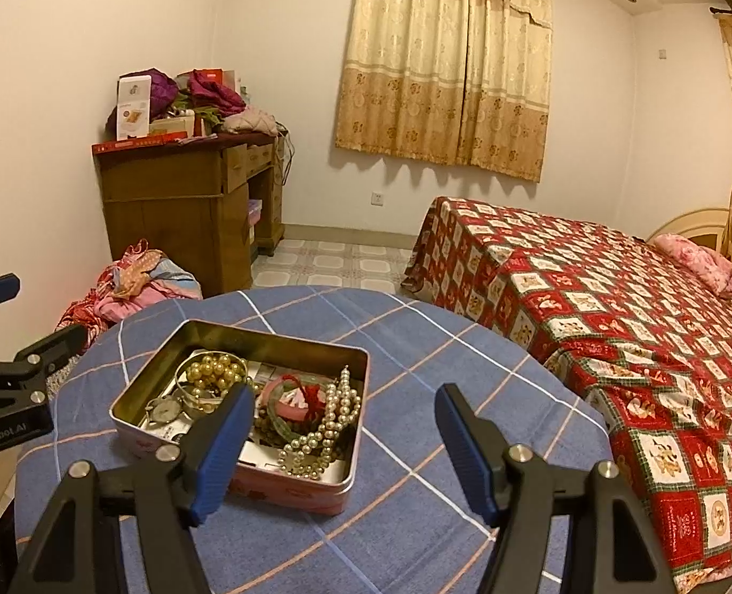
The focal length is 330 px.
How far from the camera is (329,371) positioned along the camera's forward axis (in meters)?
0.33

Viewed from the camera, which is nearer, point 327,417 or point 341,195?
point 327,417

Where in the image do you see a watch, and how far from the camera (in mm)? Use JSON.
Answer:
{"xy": [164, 410], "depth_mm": 236}

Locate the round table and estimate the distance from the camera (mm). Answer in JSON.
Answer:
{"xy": [404, 553], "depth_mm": 180}

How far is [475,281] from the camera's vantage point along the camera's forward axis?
915 millimetres

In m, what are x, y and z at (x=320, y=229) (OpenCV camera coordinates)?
(-0.328, -0.501, 2.358)

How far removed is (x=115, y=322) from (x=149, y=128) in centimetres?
79.0

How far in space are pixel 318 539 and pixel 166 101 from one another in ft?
5.15

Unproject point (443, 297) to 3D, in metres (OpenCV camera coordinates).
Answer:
(0.293, 0.000, 1.222)

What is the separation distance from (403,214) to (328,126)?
32.73 inches

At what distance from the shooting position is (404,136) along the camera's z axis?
6.512 feet

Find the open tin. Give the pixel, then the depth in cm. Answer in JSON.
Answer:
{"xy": [288, 486], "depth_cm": 18.6}

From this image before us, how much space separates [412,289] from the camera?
1.82m

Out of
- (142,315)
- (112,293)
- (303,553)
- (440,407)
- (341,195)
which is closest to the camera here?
(440,407)

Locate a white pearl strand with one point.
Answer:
(324,431)

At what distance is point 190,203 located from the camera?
1065 mm

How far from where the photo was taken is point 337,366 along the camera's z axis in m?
0.33

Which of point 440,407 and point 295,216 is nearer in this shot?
point 440,407

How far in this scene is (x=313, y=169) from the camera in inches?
84.91

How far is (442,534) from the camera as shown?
0.20 m

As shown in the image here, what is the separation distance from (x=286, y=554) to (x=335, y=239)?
2.31 metres
